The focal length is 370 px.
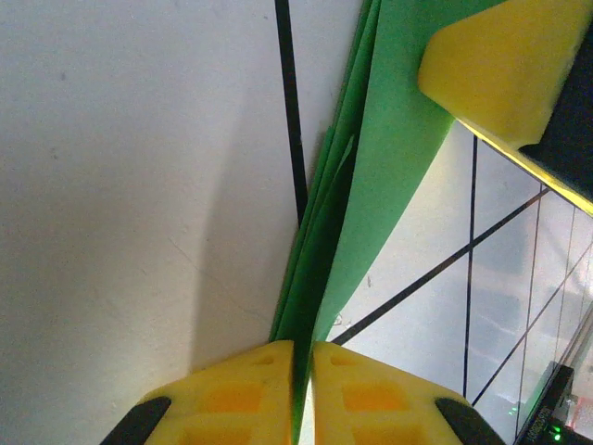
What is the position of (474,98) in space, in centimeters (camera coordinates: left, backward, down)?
(-4.2, -8.4, -2.9)

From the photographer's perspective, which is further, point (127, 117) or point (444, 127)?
point (444, 127)

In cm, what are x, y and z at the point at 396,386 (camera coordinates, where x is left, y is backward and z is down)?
(-1.9, -6.9, 3.1)

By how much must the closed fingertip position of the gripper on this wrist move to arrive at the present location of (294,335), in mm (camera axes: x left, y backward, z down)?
(2, 0, -6)

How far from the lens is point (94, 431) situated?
6.6cm

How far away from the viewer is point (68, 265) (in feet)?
0.19

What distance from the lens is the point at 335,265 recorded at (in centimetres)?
9.9

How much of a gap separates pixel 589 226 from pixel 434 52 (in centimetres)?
37.7

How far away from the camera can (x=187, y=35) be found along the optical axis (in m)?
0.07

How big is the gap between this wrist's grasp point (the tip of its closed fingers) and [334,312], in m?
0.02

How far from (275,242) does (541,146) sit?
6.0 cm

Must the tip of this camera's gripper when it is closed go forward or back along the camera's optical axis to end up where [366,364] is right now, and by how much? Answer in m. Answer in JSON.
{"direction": "back", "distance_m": 0.017}

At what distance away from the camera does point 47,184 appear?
0.180ft

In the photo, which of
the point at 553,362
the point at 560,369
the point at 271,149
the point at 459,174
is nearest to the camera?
the point at 271,149

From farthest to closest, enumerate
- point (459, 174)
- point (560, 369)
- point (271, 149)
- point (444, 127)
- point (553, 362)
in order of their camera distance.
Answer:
point (560, 369), point (553, 362), point (459, 174), point (444, 127), point (271, 149)

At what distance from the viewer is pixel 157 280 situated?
6.9 centimetres

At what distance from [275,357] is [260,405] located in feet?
0.06

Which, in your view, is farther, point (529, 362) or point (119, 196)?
point (529, 362)

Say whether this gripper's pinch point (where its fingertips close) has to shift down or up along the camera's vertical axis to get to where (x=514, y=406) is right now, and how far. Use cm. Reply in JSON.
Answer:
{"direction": "down", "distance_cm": 10.3}

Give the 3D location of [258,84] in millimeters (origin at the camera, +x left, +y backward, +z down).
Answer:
(8, -77, -29)

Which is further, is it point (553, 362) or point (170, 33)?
point (553, 362)

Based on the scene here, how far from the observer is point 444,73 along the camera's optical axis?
0.299 feet

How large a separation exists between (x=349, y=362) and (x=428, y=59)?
7.9 cm

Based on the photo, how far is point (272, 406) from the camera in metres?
0.06

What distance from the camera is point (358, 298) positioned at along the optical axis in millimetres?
113

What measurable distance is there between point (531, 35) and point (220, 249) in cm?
7.7
